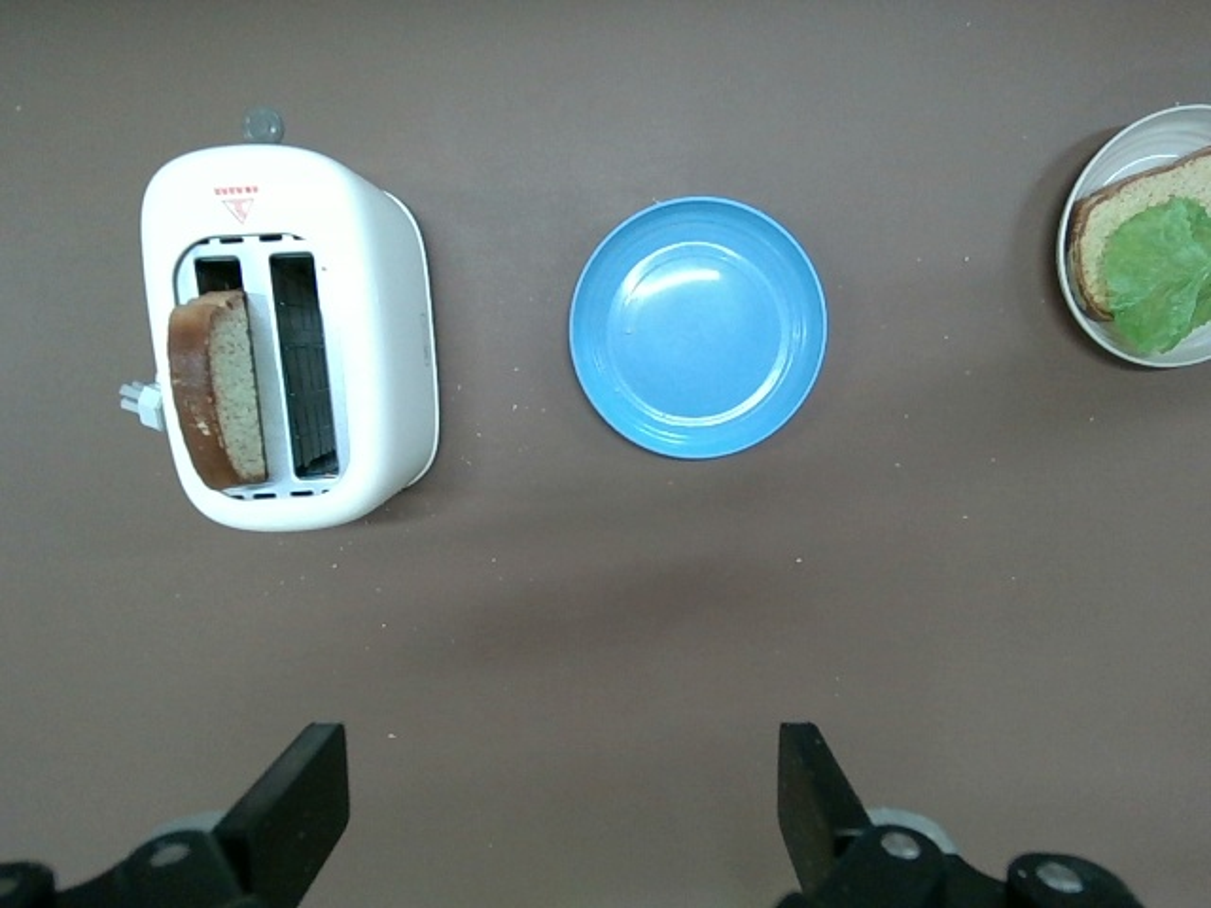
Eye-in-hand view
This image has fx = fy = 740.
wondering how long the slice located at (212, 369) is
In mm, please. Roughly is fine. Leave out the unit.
100
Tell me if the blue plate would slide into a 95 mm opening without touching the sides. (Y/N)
N.
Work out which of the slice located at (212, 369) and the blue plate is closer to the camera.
slice
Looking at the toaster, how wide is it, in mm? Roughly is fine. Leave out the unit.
178
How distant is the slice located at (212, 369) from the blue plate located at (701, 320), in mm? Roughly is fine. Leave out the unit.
350
